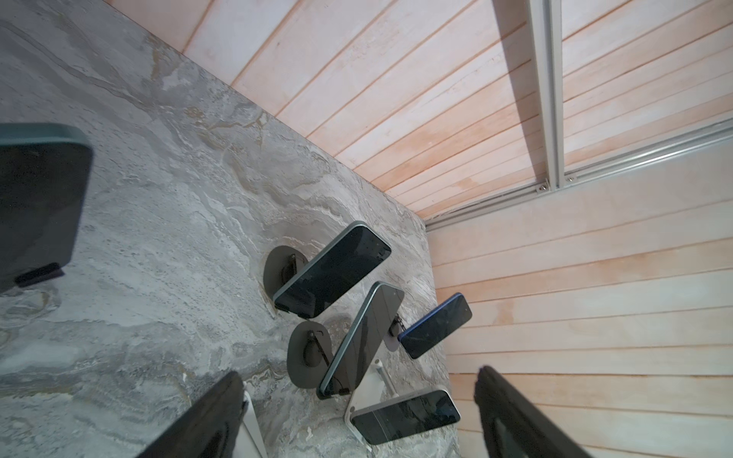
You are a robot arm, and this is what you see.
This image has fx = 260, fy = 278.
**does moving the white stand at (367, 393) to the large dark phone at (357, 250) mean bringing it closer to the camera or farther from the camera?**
Closer

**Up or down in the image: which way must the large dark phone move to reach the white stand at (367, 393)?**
Down

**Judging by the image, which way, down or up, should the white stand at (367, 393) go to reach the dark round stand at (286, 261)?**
Up

